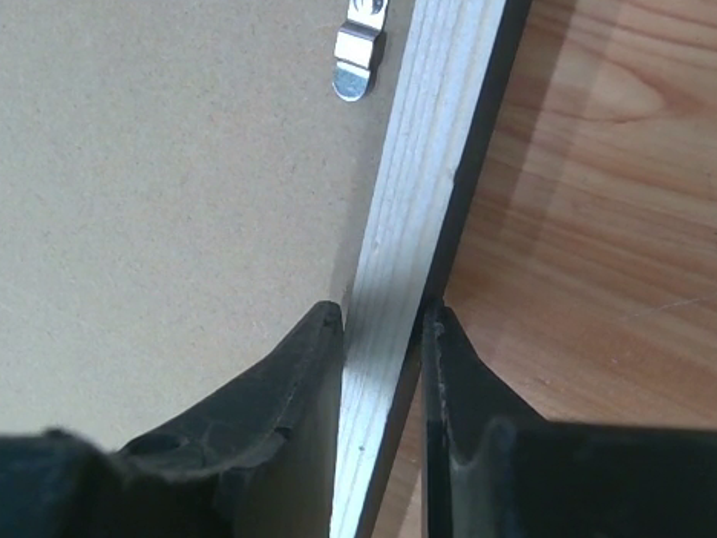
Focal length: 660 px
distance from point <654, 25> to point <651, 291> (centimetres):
5
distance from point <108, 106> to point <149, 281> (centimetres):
5
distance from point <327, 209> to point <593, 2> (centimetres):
7
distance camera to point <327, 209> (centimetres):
15
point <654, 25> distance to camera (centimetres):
11
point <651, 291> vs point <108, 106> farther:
point <108, 106>
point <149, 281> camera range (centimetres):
19
